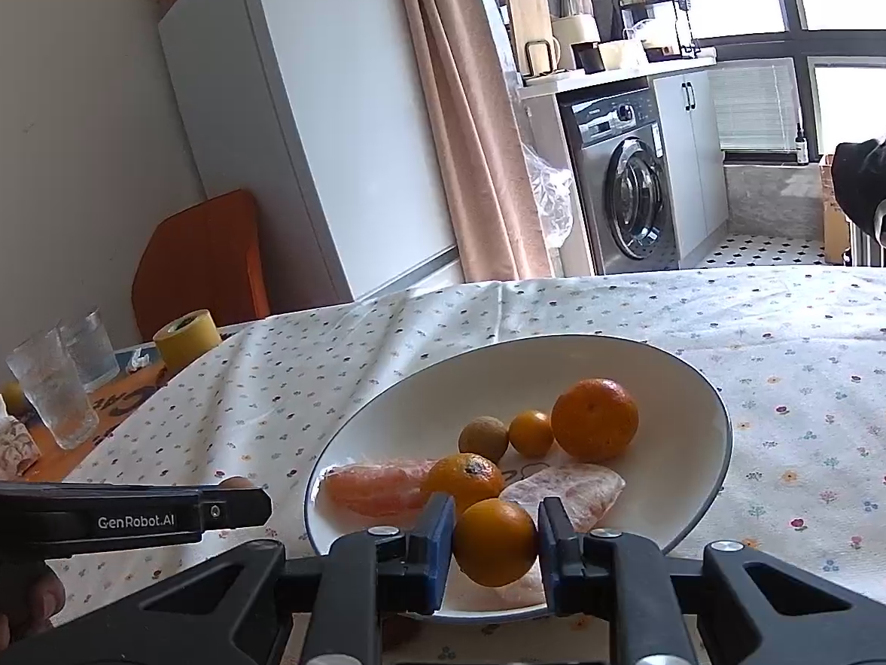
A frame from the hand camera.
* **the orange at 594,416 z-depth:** 11 inches
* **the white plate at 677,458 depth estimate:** 10 inches
